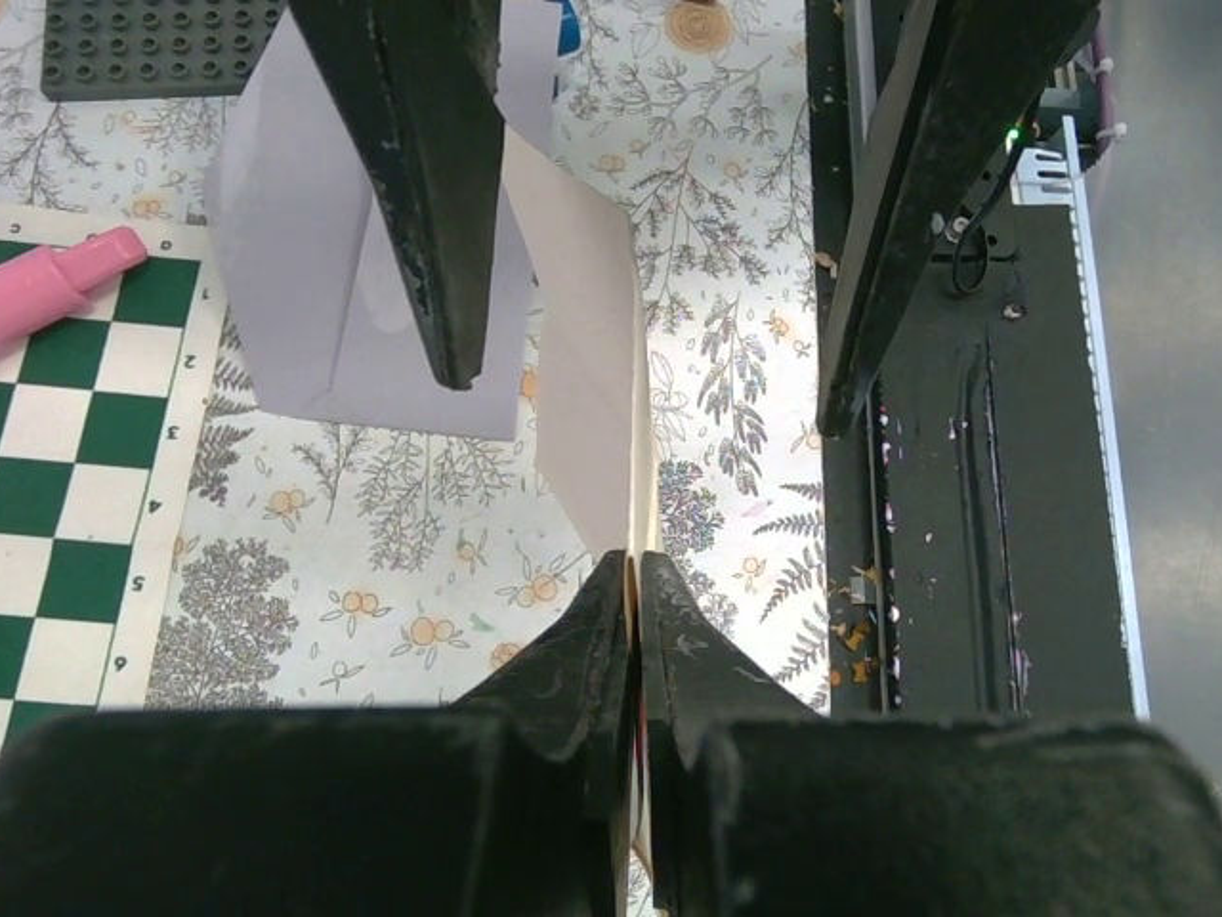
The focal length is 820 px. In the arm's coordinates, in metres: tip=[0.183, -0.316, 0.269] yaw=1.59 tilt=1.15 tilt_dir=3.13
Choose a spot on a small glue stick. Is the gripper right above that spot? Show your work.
Small glue stick: pixel (2, 304)
Going straight down, the gripper lands at: (610, 648)
Gap right in the image: about -0.290 m
Gap up in the image: about 0.154 m
Image right, in the arm's axes = (cos(yaw), sin(yaw)) = (cos(1.59), sin(1.59)) = (-0.019, 1.000)
Image up, in the arm's axes = (-sin(yaw), cos(yaw)) = (-1.000, -0.019)
Move = gap right * image right + gap up * image up = -0.290 * (-0.019, 1.000) + 0.154 * (-1.000, -0.019) = (-0.148, -0.293) m
New position = tip + move = (0.183, -0.316) + (-0.148, -0.293) = (0.035, -0.609) m
Length of the move = sqrt((-0.148)^2 + (-0.293)^2) = 0.328 m
Lined up (within 0.02 m)? 0.328 >= 0.02, so no
